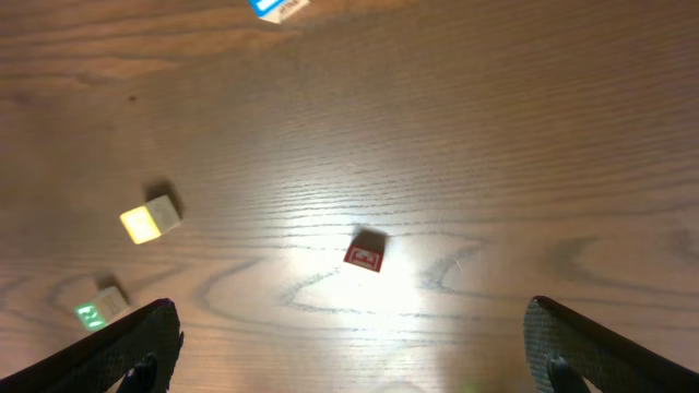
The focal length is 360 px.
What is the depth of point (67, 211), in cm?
36.2
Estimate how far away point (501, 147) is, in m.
0.251
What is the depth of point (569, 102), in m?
0.232
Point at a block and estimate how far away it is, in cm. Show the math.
Pixel: (151, 218)
Edges: (144, 205), (159, 236)
Apparent span = √((159 − 144)² + (236 − 205)²) = 34 px
Actual span ≈ 2.9 cm
Distance = focal length × actual span / apparent span = 360 × 2.9 / 34 = 30.7 cm
